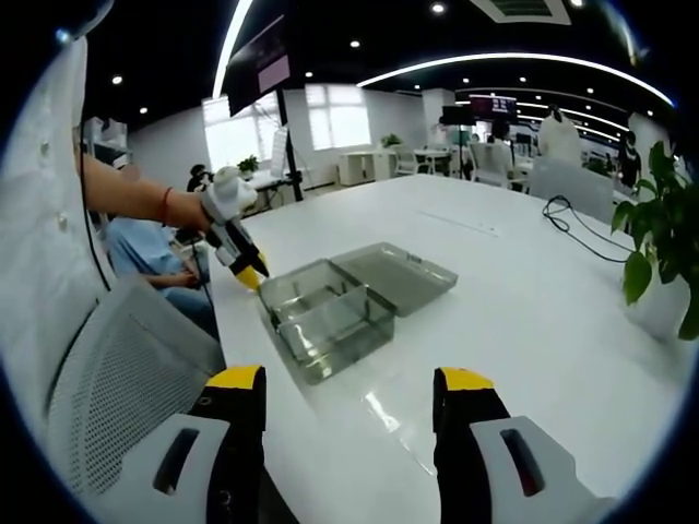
Less than 700 millimetres between the lens and the surface at <260, 289>? Reply YES or NO.
YES.
How far does the surface at <434, 224> lie from the point of view of this shot? Report lengths in millimeters. Reply in plain English.
Measured from the camera, the surface at <434, 224> is 547 millimetres away.
Length of the straight line joining the surface at <434, 224> and the surface at <215, 142>? Report lengths in millimeters. Reply in plain English.
The distance from the surface at <434, 224> to the surface at <215, 142> is 5113 millimetres.
Is the surface at <404, 428> more distant from the camera than 100 millimetres? Reply YES or NO.
YES.
